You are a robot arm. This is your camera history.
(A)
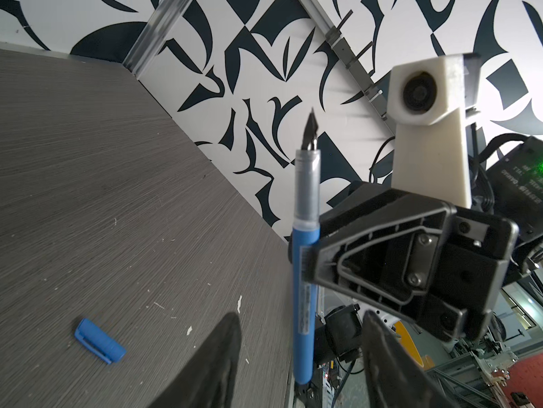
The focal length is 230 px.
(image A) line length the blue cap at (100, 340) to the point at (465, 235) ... 14.2 inches.
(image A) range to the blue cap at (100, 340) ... 11.1 inches.
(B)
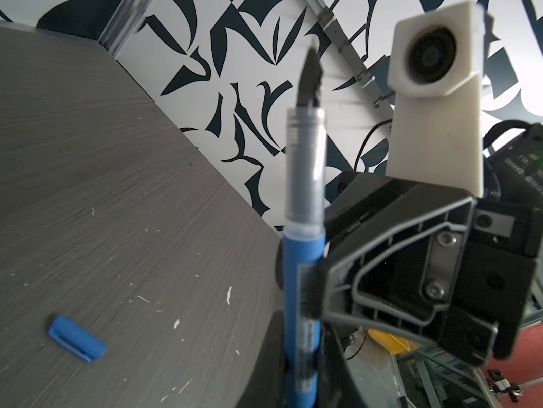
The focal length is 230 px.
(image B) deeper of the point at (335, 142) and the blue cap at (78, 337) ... The point at (335, 142).
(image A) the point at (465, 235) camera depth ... 4.5 inches.
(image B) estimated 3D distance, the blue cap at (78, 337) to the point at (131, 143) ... 13.0 inches.
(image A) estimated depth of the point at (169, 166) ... 21.1 inches.
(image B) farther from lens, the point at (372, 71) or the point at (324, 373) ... The point at (372, 71).
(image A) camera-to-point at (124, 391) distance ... 11.0 inches.
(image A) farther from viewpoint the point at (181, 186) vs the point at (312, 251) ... The point at (181, 186).
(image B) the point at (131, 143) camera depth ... 18.9 inches.
